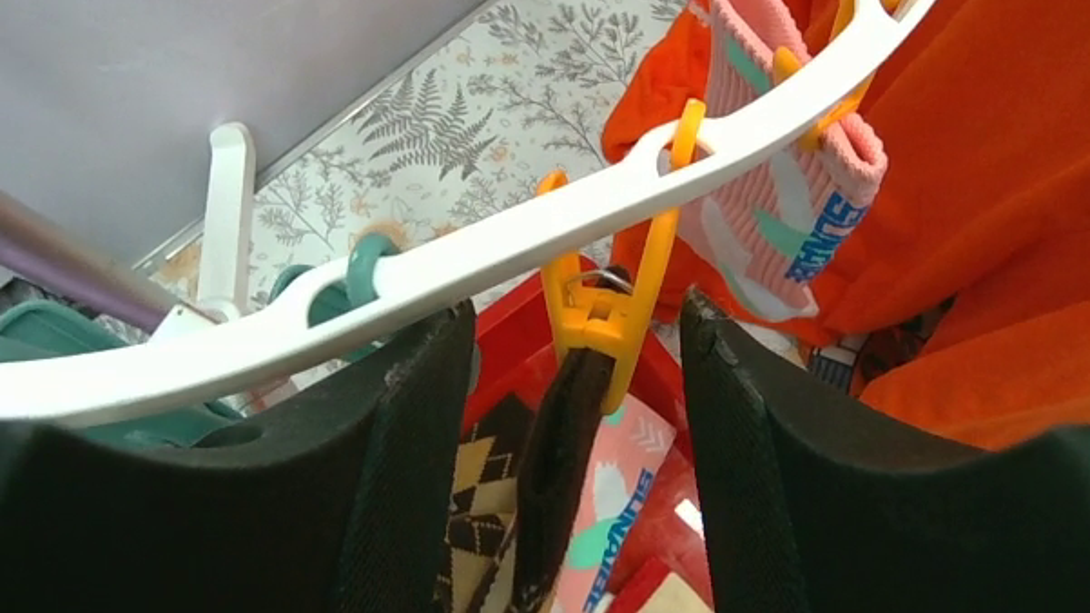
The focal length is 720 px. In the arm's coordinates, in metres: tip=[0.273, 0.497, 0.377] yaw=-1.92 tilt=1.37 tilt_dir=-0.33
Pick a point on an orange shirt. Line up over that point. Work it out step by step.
Orange shirt: at (1012, 111)
Spot straight below the gripper: (574, 306)
Error right in the picture ≈ 0.173 m
Error up in the picture ≈ 0.129 m
Picture right, in the arm's axes = (cos(yaw), sin(yaw)) = (cos(-1.92), sin(-1.92)) = (-0.342, -0.940)
Picture up, in the arm's axes = (-sin(yaw), cos(yaw)) = (0.940, -0.342)
Move = error right * picture right + error up * picture up = 0.173 * (-0.342, -0.940) + 0.129 * (0.940, -0.342) = (0.062, -0.207) m
Target = tip + move = (0.273, 0.497) + (0.062, -0.207) = (0.335, 0.290) m
Distance to move = sqrt(0.062^2 + (-0.207)^2) = 0.216 m
Lined up already (within 0.02 m)? 0.216 >= 0.02, so no
